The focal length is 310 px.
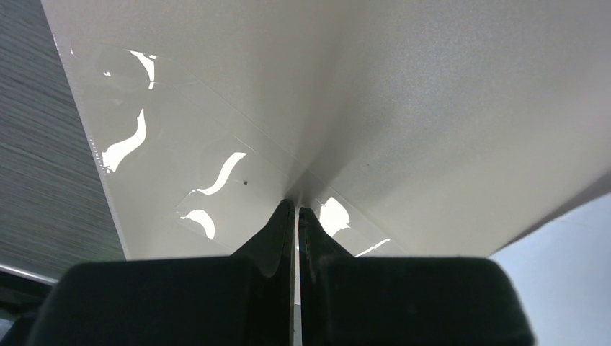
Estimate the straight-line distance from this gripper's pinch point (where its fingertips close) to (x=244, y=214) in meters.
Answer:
0.029

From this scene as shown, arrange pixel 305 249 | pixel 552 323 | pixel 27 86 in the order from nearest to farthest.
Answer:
1. pixel 305 249
2. pixel 27 86
3. pixel 552 323

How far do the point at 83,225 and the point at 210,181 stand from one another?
93 mm

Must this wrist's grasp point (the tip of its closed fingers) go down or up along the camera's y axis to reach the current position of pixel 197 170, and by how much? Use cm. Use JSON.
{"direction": "up", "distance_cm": 2.0}

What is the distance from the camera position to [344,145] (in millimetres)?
124

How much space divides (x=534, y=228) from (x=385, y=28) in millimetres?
121

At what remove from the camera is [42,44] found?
107 millimetres

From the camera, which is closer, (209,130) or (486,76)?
(486,76)

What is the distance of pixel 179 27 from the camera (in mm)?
99

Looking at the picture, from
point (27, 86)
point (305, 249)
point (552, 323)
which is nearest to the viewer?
point (305, 249)

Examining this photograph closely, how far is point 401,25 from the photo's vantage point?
0.093 meters

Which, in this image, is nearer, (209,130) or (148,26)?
(148,26)

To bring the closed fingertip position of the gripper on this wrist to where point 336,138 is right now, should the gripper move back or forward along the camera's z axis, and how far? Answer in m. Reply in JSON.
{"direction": "back", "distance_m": 0.028}

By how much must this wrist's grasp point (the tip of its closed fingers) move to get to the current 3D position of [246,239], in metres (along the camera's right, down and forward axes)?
(-0.029, 0.018, 0.023)

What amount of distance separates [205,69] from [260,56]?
0.067ft

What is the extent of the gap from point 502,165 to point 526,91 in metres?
0.032

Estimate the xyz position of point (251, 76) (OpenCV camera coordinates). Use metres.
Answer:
(-0.019, -0.034, 0.108)

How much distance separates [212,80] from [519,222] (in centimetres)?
14.8

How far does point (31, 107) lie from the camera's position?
0.410 ft

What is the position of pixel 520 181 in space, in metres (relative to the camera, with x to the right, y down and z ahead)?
(0.089, 0.003, 0.128)

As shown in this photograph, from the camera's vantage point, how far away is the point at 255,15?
0.310ft

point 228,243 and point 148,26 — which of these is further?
point 228,243

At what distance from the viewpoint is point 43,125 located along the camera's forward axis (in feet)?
0.429

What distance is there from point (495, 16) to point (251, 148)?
0.094 meters

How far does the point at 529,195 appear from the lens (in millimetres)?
133

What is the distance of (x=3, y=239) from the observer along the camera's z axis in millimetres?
195

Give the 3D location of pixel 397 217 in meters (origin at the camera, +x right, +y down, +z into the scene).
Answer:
(0.044, 0.021, 0.149)
